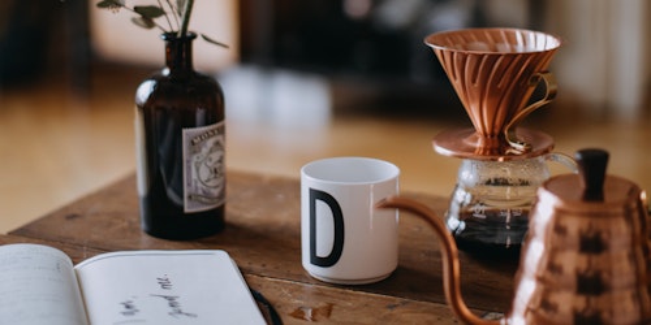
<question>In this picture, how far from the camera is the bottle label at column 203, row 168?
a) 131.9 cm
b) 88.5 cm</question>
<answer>a) 131.9 cm</answer>
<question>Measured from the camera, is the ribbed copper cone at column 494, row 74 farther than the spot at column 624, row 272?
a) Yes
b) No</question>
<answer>a) Yes</answer>
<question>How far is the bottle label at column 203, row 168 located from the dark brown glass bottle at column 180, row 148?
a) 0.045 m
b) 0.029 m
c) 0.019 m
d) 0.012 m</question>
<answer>b) 0.029 m</answer>
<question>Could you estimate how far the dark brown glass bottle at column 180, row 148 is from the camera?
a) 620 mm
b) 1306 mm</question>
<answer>b) 1306 mm</answer>
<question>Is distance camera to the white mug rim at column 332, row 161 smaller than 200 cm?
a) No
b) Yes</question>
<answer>b) Yes</answer>
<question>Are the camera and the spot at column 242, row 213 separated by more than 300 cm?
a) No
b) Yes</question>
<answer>a) No</answer>
